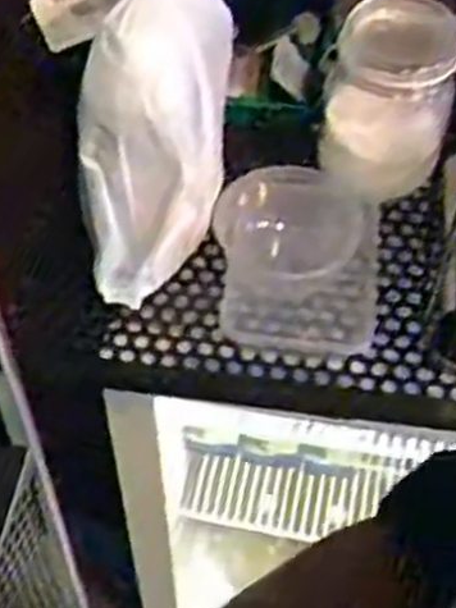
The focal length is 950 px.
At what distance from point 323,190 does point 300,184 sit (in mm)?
26

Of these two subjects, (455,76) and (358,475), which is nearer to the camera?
(455,76)

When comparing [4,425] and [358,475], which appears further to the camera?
[358,475]

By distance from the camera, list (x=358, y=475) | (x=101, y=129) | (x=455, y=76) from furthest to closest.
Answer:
1. (x=358, y=475)
2. (x=455, y=76)
3. (x=101, y=129)

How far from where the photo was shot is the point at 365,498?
1297mm

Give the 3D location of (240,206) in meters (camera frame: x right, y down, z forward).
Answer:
(0.010, -0.081, 0.808)

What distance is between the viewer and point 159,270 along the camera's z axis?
80.1cm

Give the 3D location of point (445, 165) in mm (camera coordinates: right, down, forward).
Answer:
(194, -124, 885)

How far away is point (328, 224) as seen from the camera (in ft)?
2.791

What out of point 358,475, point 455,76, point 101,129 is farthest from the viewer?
point 358,475

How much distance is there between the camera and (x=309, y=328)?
0.814 m

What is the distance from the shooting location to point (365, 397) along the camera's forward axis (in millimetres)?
795

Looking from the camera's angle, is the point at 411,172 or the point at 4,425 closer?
the point at 4,425

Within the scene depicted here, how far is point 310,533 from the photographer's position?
4.382 ft

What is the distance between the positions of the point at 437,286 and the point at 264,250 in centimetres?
15.7

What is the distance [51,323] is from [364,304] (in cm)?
27.3

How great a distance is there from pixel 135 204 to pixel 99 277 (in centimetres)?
8.0

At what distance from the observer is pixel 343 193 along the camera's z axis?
864 mm

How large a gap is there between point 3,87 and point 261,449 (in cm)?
63.7

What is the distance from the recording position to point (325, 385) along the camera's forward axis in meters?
0.797

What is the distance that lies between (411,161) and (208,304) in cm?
22.2

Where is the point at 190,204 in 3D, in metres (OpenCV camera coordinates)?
(-0.031, -0.080, 0.766)

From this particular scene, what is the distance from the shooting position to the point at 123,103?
706mm
